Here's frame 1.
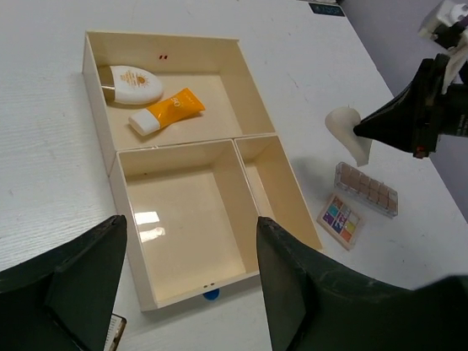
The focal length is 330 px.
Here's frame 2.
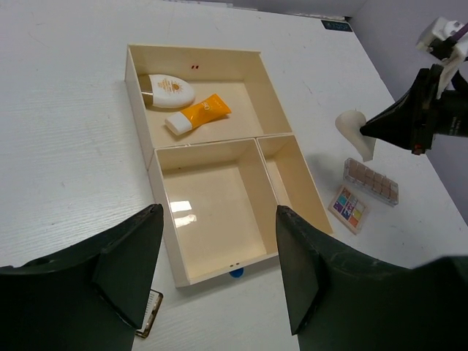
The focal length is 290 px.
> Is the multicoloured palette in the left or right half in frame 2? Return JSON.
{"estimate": "right"}
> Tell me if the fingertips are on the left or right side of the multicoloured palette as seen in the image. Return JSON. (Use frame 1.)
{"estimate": "left"}
